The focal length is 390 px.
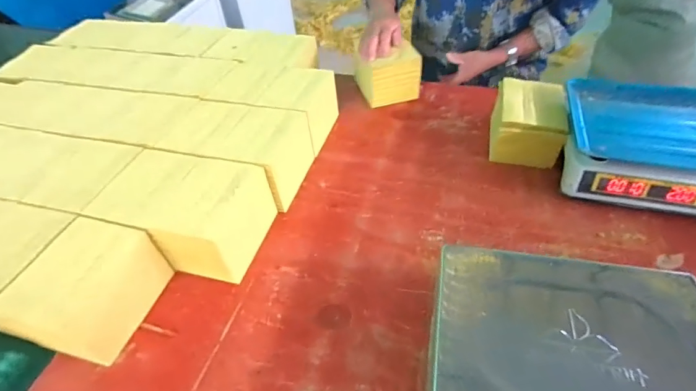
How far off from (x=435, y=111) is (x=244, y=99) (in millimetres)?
427

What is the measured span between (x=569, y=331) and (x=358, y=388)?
26.2 centimetres

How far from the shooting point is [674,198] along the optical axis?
62.2cm

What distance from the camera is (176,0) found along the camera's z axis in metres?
1.855

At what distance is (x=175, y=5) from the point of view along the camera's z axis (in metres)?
1.848

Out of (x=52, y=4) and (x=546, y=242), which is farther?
(x=52, y=4)

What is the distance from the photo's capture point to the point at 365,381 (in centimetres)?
50.8

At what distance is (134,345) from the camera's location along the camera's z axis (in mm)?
561

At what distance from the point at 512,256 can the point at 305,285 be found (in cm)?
30.6

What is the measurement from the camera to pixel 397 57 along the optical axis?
33.98 inches

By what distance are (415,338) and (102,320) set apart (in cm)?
42.2

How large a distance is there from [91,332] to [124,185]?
0.233 meters

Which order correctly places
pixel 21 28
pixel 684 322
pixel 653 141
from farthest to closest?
pixel 21 28 > pixel 653 141 > pixel 684 322

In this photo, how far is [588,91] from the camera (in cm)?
72.2

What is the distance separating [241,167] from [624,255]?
63.2 cm

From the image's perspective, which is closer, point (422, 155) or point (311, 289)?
point (311, 289)

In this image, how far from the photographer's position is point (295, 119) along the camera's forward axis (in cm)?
71.7

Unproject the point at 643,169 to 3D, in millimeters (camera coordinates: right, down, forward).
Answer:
(505, -44, 664)

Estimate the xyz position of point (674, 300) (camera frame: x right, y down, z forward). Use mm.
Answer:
(368, 118, 438)

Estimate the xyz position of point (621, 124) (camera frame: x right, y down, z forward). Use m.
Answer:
(0.488, -0.127, 0.694)

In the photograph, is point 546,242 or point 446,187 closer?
point 546,242

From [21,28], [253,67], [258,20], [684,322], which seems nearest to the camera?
[684,322]

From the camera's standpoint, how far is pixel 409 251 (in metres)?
0.641
